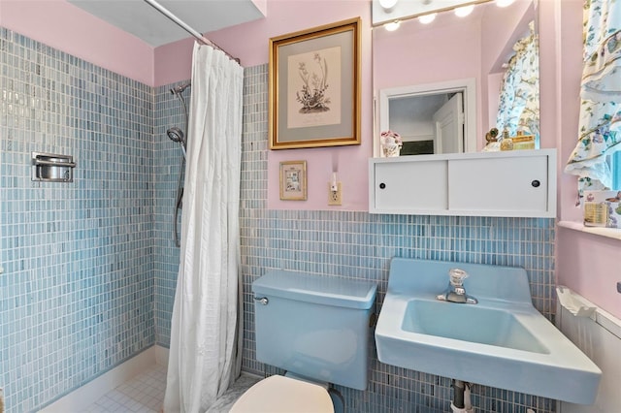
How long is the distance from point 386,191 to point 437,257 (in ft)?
1.28

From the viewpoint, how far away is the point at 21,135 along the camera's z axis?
1277 millimetres

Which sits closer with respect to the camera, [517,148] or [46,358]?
[517,148]

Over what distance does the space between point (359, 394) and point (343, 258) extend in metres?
0.67

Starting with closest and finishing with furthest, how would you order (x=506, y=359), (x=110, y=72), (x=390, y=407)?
1. (x=506, y=359)
2. (x=390, y=407)
3. (x=110, y=72)

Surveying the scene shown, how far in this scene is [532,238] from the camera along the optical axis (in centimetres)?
111

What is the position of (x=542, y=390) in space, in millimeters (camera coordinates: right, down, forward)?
(621, 492, 727)

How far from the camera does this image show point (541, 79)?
1.08m

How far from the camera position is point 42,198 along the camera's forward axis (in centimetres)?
135

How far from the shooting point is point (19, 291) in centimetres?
128

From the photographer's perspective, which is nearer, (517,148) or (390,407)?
(517,148)

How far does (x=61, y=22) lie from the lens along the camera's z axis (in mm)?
1438

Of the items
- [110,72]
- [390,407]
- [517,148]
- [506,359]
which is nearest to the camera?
[506,359]

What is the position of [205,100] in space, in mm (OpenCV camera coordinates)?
(-525, -530, 1355)

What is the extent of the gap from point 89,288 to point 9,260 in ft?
1.33

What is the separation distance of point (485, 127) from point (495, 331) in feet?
2.67

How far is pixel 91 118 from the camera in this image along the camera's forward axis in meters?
1.57

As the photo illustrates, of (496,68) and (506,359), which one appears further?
(496,68)

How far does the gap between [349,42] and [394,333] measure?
1321 mm

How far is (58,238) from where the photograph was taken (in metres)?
1.42

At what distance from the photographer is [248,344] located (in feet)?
5.20

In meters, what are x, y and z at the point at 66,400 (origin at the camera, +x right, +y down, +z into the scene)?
(-1.28, 1.02, 1.42)

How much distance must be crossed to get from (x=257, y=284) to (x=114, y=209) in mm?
1096
